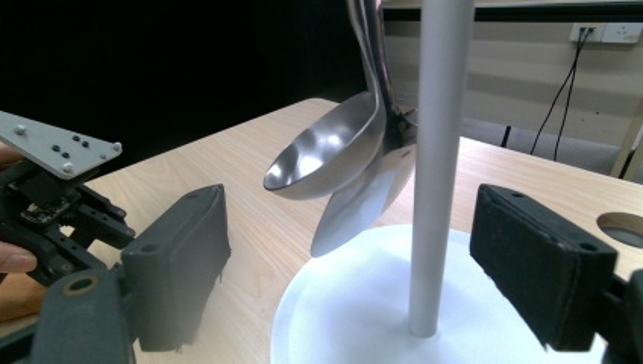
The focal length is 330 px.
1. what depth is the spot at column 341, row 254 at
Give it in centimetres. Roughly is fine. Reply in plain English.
I'd say 29 cm.
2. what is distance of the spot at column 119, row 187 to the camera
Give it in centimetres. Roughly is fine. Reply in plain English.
Somewhere near 46 cm.
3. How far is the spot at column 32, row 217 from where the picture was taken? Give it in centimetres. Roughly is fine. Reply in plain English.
Roughly 23 cm.
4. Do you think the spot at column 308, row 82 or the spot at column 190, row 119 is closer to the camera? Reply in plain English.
The spot at column 190, row 119 is in front.
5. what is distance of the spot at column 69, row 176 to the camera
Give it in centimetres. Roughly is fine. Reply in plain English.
The camera is 22 cm from the spot at column 69, row 176.
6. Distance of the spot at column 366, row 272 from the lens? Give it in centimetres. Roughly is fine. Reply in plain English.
27 cm or so.
